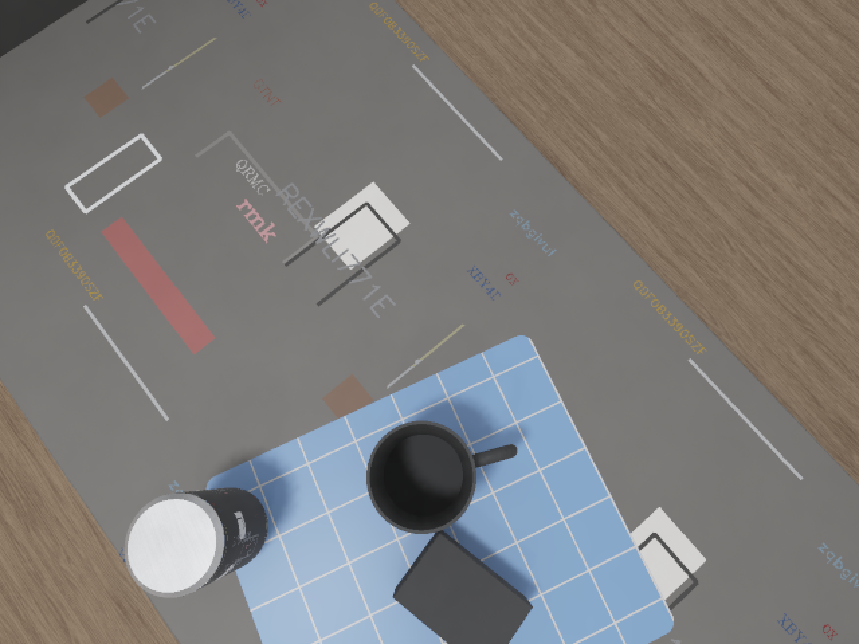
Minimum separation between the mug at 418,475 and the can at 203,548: 10 cm
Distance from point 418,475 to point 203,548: 19 cm
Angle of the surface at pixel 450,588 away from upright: 90°
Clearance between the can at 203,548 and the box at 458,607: 11 cm
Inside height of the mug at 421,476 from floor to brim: 10 cm
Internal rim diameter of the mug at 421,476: 7 cm
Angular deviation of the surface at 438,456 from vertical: 90°
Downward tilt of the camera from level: 77°
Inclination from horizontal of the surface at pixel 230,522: 90°
